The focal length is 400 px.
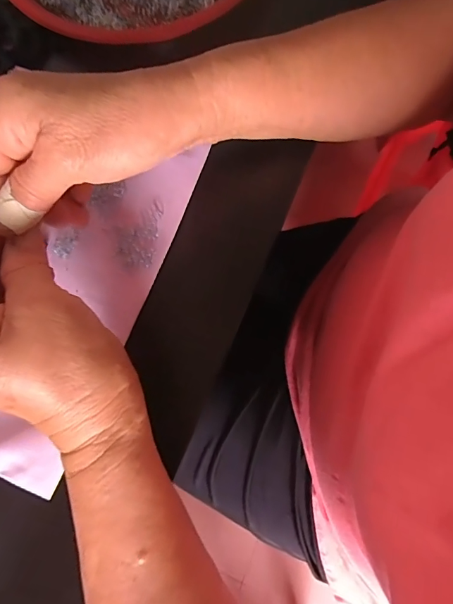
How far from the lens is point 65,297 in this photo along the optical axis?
0.661 ft

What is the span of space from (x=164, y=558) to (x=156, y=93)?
8.55 inches

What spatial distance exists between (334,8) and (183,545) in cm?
52.8

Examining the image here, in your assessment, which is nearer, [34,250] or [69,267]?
[34,250]

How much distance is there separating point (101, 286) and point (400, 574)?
23.0 centimetres

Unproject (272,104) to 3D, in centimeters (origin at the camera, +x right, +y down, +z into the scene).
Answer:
(2.6, -11.3, 21.3)

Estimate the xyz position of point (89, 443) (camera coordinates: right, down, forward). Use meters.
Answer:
(-0.064, 0.063, 0.205)

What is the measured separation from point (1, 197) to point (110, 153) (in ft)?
0.213

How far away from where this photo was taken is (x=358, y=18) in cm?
22.0

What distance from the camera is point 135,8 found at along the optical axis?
0.293m

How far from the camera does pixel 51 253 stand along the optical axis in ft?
0.939

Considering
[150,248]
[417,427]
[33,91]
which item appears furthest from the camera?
[150,248]

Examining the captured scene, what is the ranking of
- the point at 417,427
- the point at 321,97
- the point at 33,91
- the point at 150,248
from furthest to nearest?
the point at 150,248
the point at 321,97
the point at 417,427
the point at 33,91

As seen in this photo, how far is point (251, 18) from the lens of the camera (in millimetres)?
461

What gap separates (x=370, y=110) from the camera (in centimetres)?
23.9

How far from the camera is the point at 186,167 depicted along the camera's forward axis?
279 millimetres

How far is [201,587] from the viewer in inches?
8.81

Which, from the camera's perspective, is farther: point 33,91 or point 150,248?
point 150,248

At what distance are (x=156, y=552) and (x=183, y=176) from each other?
216 mm

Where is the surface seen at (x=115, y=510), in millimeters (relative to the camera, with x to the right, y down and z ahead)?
(-50, 92, 204)

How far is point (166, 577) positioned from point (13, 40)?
360 mm

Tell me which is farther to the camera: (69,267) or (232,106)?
(69,267)

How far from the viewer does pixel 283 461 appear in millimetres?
377
